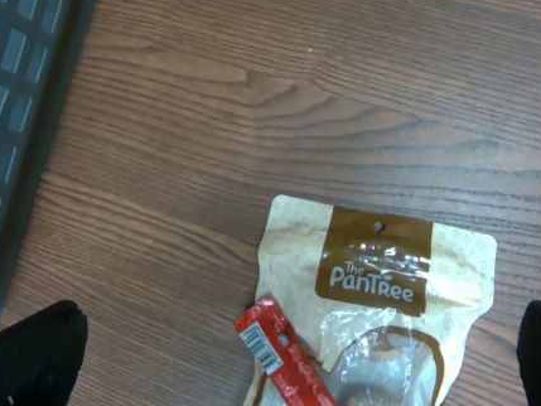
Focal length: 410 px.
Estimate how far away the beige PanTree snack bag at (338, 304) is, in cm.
27.8
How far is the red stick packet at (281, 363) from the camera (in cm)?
27.0
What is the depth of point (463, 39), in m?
0.29
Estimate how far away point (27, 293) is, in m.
0.32
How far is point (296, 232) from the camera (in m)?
0.30
